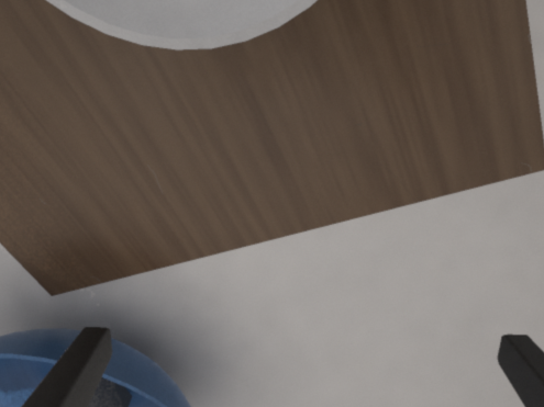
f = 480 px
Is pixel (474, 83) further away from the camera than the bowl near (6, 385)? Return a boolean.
false
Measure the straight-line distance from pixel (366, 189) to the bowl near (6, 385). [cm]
23.9 centimeters
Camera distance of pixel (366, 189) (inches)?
7.3 inches
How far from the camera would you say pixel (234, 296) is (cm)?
23.3 centimeters
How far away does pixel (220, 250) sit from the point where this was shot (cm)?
21.5 centimeters
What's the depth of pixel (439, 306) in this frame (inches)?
8.7 inches
